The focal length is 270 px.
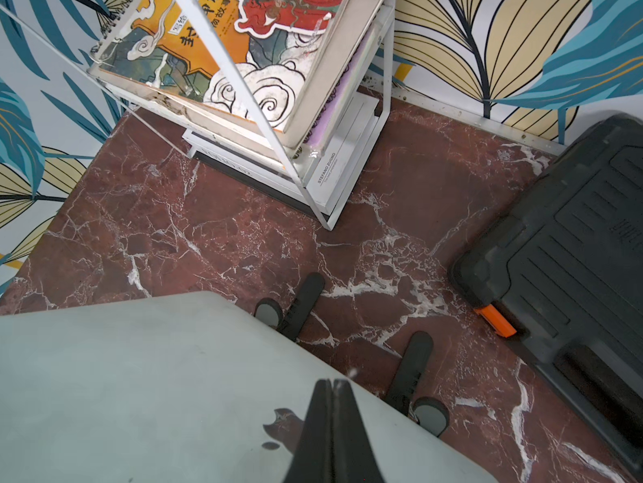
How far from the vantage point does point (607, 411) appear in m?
0.30

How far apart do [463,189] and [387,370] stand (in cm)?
26.6

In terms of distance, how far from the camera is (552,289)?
282mm

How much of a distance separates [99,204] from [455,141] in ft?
2.09

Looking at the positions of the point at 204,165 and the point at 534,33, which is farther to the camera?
the point at 204,165

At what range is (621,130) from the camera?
0.982ft

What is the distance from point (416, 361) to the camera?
36.0cm

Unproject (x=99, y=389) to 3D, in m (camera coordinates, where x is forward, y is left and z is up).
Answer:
(0.145, 0.112, -0.070)

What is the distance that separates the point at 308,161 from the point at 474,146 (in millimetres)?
296

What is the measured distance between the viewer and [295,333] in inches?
15.73

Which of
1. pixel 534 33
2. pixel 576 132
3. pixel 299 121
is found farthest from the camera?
pixel 576 132

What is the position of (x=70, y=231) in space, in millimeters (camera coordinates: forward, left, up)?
(525, 464, 18)

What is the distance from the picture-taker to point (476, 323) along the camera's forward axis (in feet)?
1.18

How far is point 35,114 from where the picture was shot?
0.50 m

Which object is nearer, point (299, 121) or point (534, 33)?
point (299, 121)

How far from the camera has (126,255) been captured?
0.49 meters

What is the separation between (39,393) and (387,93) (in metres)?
0.44

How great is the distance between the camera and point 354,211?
425mm

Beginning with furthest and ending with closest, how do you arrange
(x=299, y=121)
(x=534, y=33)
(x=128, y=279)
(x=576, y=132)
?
(x=128, y=279), (x=576, y=132), (x=534, y=33), (x=299, y=121)

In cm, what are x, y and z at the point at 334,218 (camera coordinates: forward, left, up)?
(41.4, -2.1, 3.2)

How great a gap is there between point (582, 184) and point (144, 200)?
2.125 feet

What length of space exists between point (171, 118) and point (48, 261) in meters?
0.43

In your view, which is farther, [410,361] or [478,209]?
[478,209]
